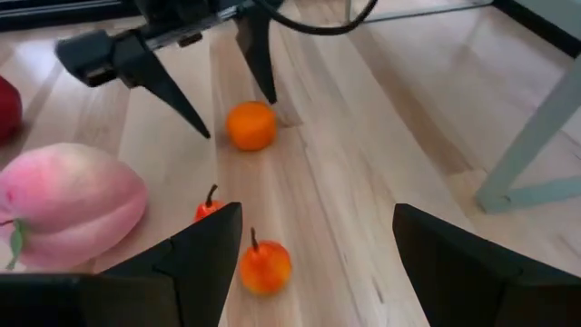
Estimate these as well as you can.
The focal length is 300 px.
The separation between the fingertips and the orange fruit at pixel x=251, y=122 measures 150 mm.
